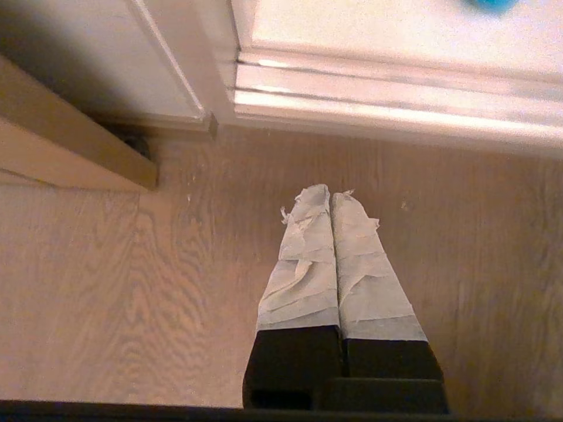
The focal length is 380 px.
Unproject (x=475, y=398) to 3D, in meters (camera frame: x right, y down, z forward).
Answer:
(0.312, 0.303, 0.598)

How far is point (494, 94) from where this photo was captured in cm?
58.7

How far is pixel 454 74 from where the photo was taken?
0.590 metres

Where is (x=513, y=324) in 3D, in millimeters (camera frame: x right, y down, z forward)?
(383, 188, 613)

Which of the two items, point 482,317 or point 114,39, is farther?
point 482,317

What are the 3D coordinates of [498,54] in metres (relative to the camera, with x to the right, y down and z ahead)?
(0.338, -0.245, 0.585)

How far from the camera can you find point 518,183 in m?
0.642

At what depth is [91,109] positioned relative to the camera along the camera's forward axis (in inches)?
22.33

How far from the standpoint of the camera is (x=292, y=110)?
0.588m

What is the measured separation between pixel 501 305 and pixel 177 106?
599mm

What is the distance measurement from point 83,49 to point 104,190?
288mm

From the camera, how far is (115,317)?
618 millimetres

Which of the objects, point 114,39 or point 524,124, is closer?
point 114,39

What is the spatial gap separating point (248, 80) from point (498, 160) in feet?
1.452

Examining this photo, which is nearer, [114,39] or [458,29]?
[114,39]

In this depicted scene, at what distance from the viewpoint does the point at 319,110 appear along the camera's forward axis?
58.4 cm

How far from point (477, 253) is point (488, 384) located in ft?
0.697

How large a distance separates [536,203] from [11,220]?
88.6 cm

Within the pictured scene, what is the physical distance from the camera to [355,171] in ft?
2.107

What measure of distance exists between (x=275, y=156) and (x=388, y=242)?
0.780ft

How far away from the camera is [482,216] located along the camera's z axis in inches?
24.97
